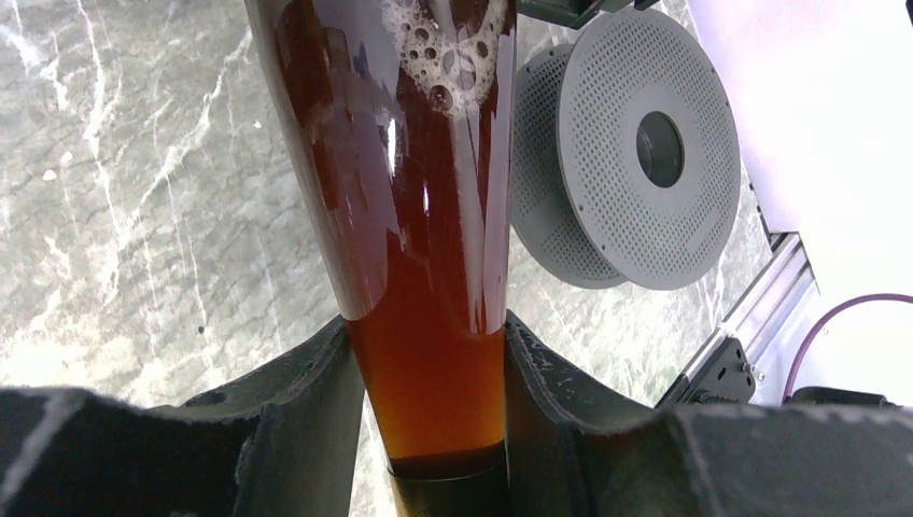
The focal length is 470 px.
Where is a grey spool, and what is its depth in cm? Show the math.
Location: (543, 220)
Opposite edges: (526, 64), (575, 285)
Span in pixels = √((575 − 526)² + (285 − 64)²) = 226 px
Physical span ≈ 17.2 cm
Distance from the camera = focal length × physical span / span in pixels = 470 × 17.2 / 226 = 35.8 cm
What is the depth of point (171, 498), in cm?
4.8
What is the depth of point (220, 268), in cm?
24.0
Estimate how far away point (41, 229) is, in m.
0.205
